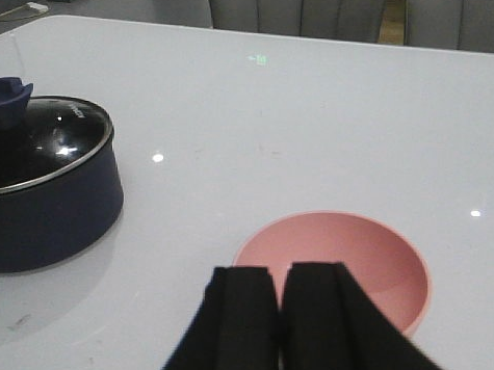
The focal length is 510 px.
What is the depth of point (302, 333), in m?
0.090
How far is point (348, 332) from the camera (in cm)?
8.8
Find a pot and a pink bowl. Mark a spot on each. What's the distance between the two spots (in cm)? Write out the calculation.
Pot: at (31, 190), depth ≈ 39.8 cm
Pink bowl: at (387, 266), depth ≈ 38.4 cm
Offset across the image ≈ 27.7 cm
Depth offset = 39.8 - 38.4 = 1.4 cm
Straight-line distance = √(offset across the image² + depth offset²) = √(27.7² + 1.4²) = 27.7 cm
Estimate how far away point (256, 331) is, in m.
0.087
